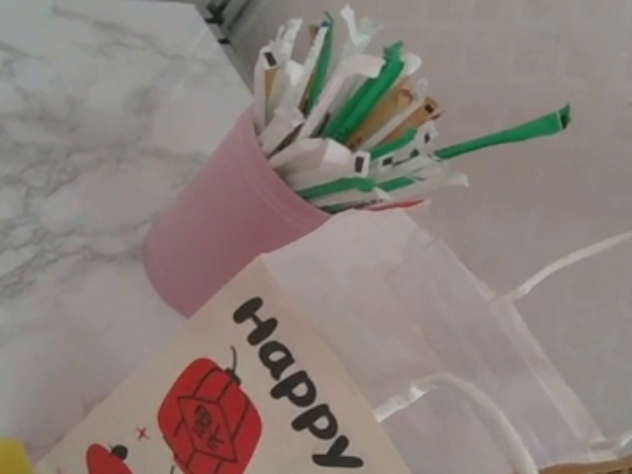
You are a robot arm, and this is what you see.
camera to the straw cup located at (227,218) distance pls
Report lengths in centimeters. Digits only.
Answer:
46.3
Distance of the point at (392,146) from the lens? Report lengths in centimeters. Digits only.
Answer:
45.1
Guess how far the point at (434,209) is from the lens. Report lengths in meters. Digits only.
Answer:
0.709
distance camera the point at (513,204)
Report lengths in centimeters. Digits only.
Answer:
65.2
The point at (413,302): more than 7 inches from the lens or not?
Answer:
Yes
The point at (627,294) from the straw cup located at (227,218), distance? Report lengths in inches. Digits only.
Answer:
14.6
